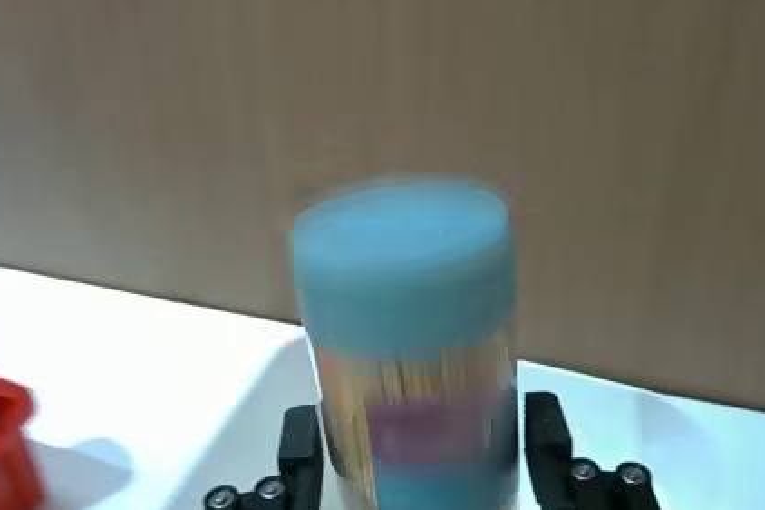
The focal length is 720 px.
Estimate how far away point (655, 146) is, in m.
0.383
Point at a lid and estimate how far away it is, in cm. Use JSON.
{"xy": [403, 265], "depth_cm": 12.5}
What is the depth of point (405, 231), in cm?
13.3
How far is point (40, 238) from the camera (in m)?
0.554
